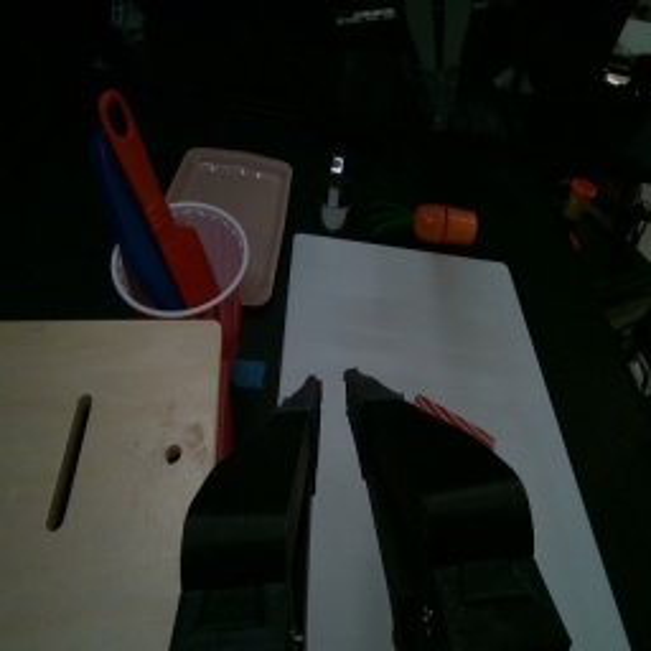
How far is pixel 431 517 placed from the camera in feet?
0.234

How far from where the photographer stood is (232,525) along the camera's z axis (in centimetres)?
7.1

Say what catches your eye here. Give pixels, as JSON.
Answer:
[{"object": "red-and-blue utensil", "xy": [143, 194]}, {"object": "pinkish tray", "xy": [225, 184]}]

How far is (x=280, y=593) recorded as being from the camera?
0.227ft
